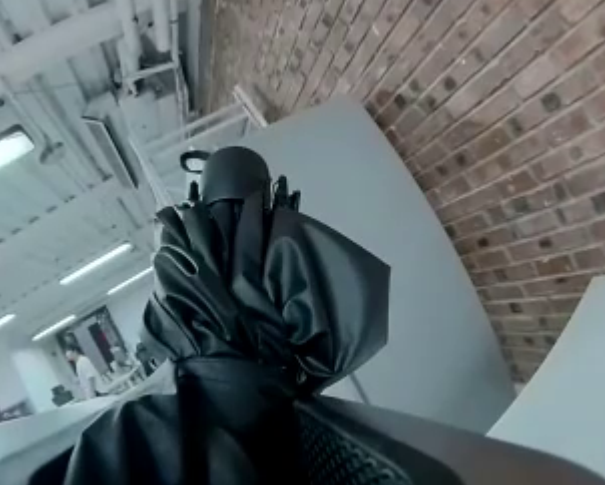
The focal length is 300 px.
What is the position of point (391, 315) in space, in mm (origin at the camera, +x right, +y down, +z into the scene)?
(235, 186, 791)

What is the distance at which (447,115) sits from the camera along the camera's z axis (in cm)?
79.7

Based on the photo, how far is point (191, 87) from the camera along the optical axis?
2.005 metres

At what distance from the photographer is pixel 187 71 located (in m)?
1.869

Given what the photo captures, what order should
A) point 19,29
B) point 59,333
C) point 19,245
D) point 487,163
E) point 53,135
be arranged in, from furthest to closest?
point 59,333, point 19,245, point 53,135, point 19,29, point 487,163

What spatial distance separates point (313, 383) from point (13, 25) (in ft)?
6.893

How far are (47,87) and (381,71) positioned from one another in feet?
6.777

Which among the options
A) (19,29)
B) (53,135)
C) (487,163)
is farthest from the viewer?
(53,135)

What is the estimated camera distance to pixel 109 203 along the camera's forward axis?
3.009 m

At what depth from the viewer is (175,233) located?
10.6cm

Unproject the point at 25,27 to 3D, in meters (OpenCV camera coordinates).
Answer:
(-1.423, -1.242, 0.985)

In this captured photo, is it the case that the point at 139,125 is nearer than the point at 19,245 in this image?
Yes

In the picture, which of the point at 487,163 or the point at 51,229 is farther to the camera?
the point at 51,229

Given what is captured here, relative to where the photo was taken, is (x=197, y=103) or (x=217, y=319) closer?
(x=217, y=319)

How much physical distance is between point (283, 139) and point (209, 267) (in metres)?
0.743

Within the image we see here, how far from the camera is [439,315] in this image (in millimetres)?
854

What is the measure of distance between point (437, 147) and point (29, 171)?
2.879m

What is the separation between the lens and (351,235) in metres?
0.798

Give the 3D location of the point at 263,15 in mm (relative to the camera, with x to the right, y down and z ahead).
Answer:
(-113, -957, 1101)

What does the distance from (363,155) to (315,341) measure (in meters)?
0.836

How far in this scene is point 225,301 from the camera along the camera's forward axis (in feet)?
0.334

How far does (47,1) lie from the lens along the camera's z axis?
38.45 inches

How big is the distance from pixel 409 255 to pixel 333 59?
70.2 centimetres
